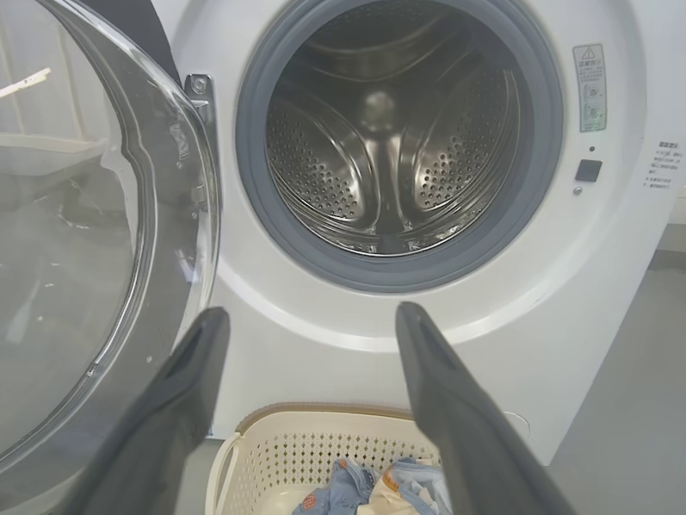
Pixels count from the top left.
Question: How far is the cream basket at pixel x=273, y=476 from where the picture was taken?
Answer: I'd estimate 559 millimeters.

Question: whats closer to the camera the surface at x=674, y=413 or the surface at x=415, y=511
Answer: That would be the surface at x=415, y=511.

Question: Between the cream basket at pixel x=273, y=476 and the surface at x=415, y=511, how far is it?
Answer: 191 millimeters or so.

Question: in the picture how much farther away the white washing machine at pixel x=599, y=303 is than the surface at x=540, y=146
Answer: Around 64 millimeters deeper.

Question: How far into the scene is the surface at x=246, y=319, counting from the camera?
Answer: It's roughly 507 millimeters from the lens.

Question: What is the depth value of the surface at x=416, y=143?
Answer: The depth is 453 millimeters.

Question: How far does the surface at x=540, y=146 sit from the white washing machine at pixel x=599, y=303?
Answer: My estimate is 194 millimeters.

